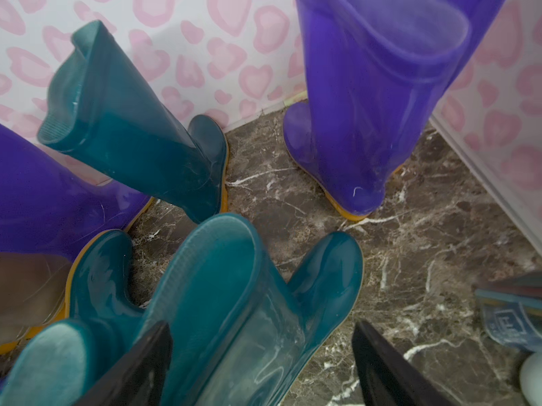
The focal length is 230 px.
Input: Imagine a barrier running down the right edge of the frame. Which would be nearer to it sideways, the teal boot at 110,124 or the purple boot at 15,203?
A. the teal boot
B. the purple boot
Output: A
Input: If the teal boot at 110,124 is struck on the side facing away from the purple boot at 15,203, which way does it get knocked from the camera's view, right or left?
A. right
B. left
Output: B
